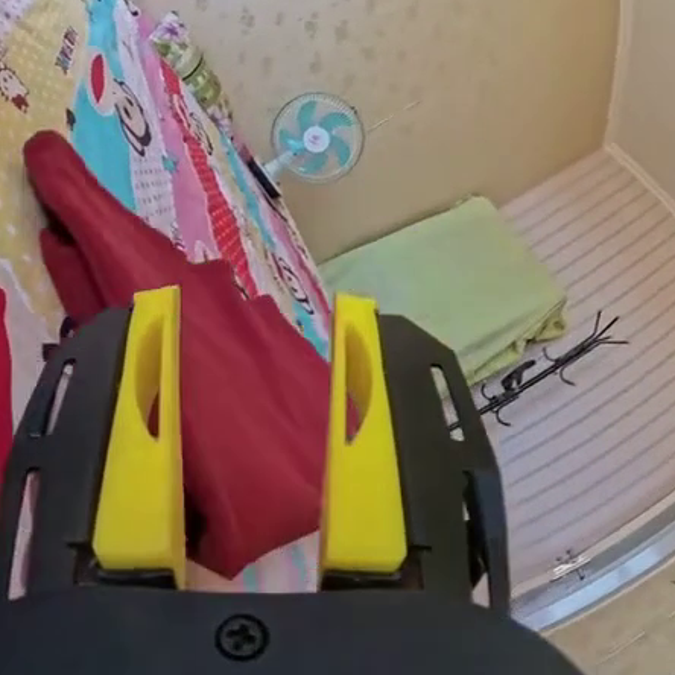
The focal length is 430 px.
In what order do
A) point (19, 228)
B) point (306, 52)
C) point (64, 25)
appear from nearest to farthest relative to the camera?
1. point (19, 228)
2. point (64, 25)
3. point (306, 52)

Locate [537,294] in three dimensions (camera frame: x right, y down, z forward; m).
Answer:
(1.366, -0.273, 2.781)

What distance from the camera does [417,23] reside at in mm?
1824

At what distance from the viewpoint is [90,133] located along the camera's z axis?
471 mm

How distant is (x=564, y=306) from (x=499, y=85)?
152.4 cm

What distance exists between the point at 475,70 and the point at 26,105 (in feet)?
8.43

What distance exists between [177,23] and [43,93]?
1395 mm

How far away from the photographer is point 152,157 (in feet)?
2.21

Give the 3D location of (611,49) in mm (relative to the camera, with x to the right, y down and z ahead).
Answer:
(2150, -2041, 2426)

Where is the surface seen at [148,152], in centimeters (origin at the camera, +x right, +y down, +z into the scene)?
(-32.6, -32.5, 65.9)

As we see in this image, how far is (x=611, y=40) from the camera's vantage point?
2.36 metres

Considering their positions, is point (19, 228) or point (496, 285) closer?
point (19, 228)

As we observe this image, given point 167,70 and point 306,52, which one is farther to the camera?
point 306,52

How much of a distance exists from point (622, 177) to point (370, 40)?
106.52 inches

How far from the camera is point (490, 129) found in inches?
104.21

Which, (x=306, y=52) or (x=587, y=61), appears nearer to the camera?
(x=306, y=52)

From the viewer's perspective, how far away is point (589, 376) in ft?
9.27

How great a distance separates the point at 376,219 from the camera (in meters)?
2.94

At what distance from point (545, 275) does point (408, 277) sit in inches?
38.07

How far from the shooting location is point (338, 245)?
3.00 meters

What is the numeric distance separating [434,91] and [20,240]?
2.52m

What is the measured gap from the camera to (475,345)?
9.075 feet

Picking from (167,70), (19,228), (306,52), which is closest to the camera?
(19,228)
